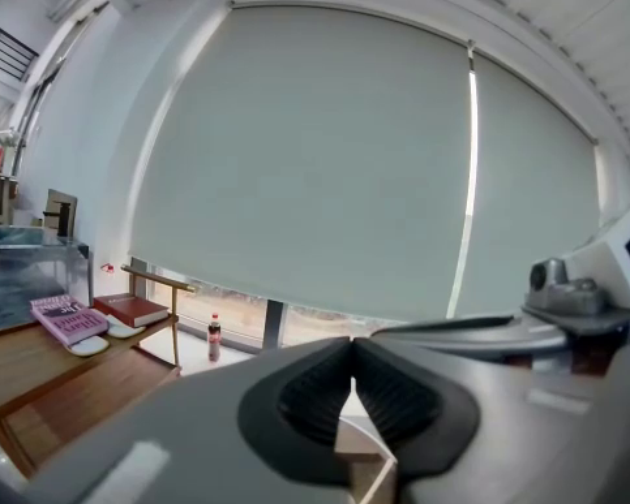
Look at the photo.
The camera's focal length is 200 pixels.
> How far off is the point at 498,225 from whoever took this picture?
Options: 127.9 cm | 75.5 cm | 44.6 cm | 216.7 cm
75.5 cm
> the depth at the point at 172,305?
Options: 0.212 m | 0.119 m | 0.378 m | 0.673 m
0.673 m
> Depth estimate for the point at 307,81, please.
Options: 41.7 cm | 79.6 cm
79.6 cm
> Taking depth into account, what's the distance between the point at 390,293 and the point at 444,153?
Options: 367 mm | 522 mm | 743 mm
743 mm
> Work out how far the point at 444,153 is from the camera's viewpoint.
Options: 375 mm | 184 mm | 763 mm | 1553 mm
763 mm
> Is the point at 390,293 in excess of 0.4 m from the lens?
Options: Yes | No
Yes
